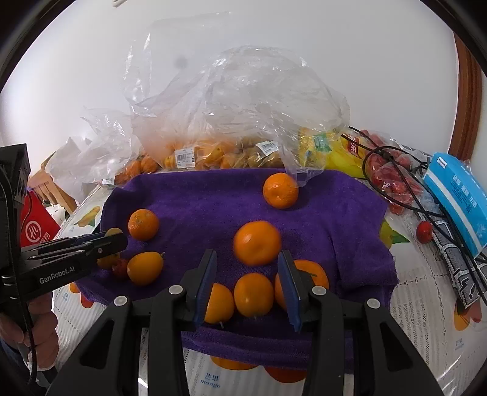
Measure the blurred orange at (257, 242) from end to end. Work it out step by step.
Real size ~ 4.5 cm
Opposite edges: (233, 246), (281, 240)
Apparent size = sqrt((281 - 233)**2 + (246 - 240)**2) = 48 px
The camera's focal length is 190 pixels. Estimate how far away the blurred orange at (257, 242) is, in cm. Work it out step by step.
Depth = focal length * real size / apparent size = 190 * 4.5 / 48 = 17.8 cm
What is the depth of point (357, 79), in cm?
25.7
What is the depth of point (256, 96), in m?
0.236
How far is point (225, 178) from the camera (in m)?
0.261
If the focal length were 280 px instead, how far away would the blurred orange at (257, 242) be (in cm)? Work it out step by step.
Depth = focal length * real size / apparent size = 280 * 4.5 / 48 = 26.2 cm
